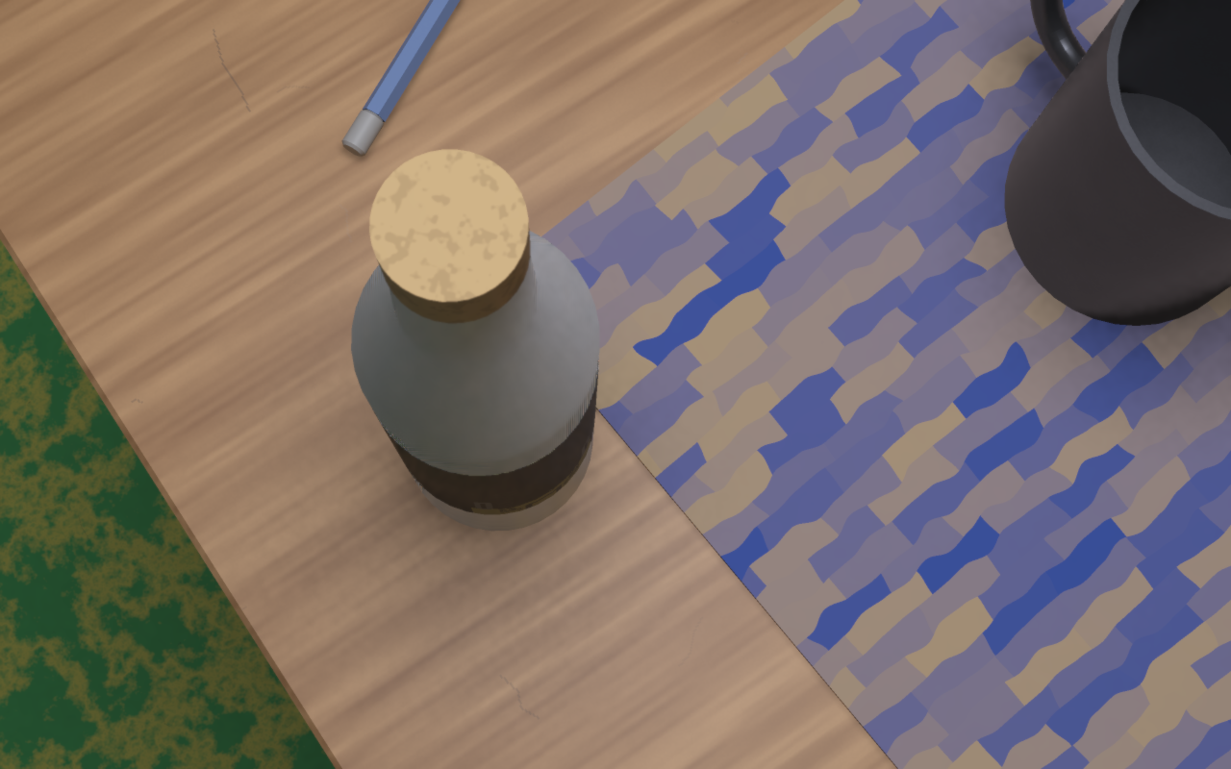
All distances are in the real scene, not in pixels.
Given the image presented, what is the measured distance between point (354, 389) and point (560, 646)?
0.345ft

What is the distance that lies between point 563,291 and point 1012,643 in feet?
0.732

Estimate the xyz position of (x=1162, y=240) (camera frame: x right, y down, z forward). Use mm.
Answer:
(153, -40, 484)

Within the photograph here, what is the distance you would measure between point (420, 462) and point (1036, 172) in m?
0.218

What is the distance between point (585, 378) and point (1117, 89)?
168 mm

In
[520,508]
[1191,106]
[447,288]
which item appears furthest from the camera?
[1191,106]

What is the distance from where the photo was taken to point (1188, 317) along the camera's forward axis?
56.5cm

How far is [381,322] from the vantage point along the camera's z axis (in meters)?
0.389

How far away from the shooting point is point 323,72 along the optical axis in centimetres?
57.7

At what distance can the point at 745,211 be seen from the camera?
1.864 feet

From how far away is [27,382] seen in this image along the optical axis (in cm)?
151.1

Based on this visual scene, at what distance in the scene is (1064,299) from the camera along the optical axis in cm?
56.1

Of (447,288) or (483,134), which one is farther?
(483,134)

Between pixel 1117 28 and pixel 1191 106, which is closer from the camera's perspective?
pixel 1117 28

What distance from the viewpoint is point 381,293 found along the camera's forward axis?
1.285 ft

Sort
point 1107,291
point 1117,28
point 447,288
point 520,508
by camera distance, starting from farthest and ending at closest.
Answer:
point 1107,291 → point 520,508 → point 1117,28 → point 447,288

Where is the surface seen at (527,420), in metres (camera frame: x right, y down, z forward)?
(-0.020, 0.008, 0.402)

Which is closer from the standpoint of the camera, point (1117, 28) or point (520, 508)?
point (1117, 28)

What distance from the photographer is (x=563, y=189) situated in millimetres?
570

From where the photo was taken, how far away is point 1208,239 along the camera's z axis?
1.549 ft

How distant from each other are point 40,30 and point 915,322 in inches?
12.01

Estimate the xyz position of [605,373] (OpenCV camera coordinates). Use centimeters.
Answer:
(-0.3, -0.4, 55.6)

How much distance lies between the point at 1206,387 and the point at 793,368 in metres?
0.134
